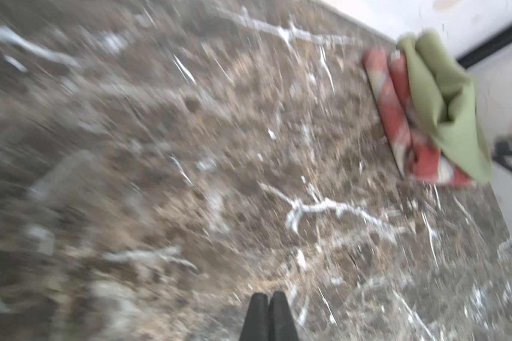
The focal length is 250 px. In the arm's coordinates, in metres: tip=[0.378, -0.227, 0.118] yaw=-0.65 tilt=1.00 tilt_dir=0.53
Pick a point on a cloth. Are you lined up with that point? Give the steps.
Cloth: pixel (423, 164)
Where the gripper would land if lowered vertically: (186, 301)
Offset right in the picture ≈ 0.287 m
Offset up in the picture ≈ 0.148 m
Picture right, in the arm's axes = (cos(yaw), sin(yaw)) = (cos(-0.65), sin(-0.65)) = (0.796, -0.605)
Picture up, in the arm's axes = (-sin(yaw), cos(yaw)) = (0.605, 0.796)
Move = offset right × picture right + offset up × picture up = 0.287 × (0.796, -0.605) + 0.148 × (0.605, 0.796) = (0.318, -0.056) m
Target = tip + move = (0.378, -0.227) + (0.318, -0.056) = (0.696, -0.283) m
Length of the move = √(0.318² + (-0.056)²) = 0.323 m
Lined up (within 0.02 m)? 0.323 ≥ 0.02, so no
